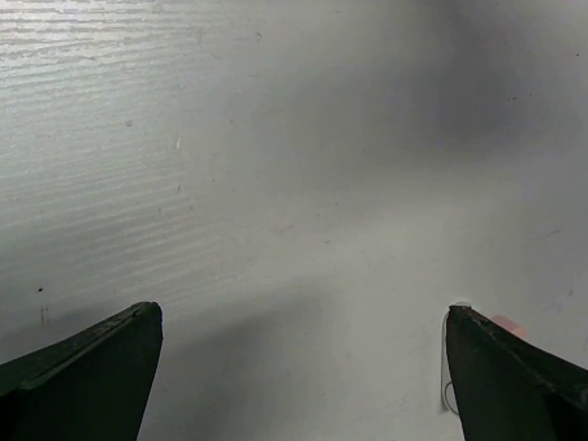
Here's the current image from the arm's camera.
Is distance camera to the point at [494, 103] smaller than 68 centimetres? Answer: yes
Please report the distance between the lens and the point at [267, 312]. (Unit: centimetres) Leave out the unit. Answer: 23.6
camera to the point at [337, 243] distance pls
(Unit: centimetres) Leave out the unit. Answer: 25.0
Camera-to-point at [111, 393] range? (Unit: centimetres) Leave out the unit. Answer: 11.5
